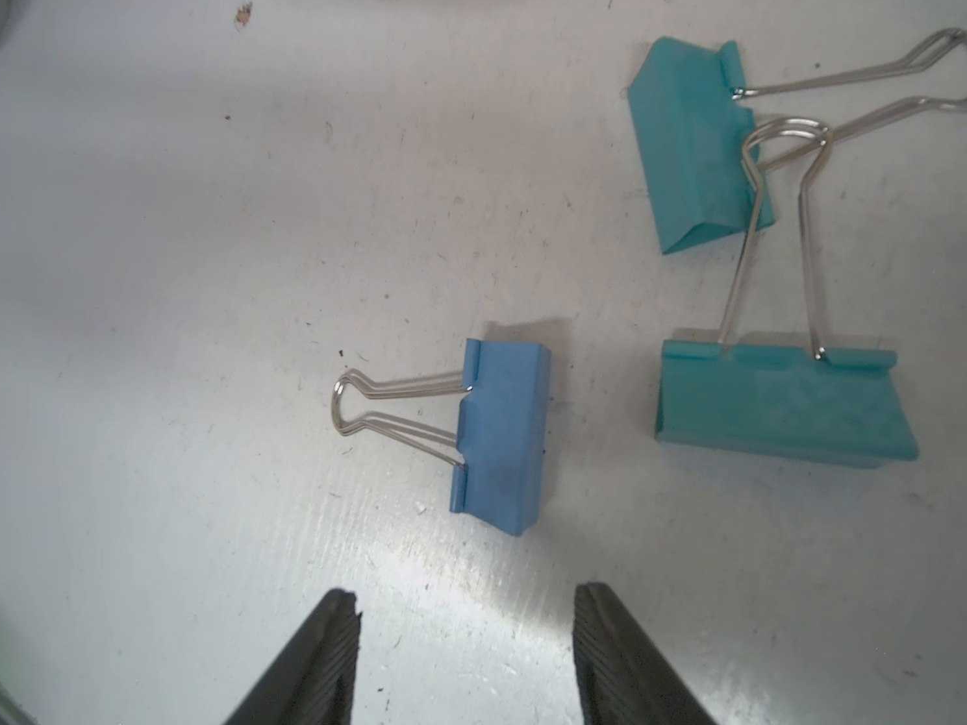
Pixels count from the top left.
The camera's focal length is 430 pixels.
To be level with the blue clip at pixel (501, 436), the gripper must still advance 4.0 centimeters.
The lateral correction needed for the blue clip at pixel (501, 436) is to the right.
On the wrist cam picture, the blue clip at pixel (501, 436) is away from where the fingers aim, vertically, by 1.2 centimeters up.
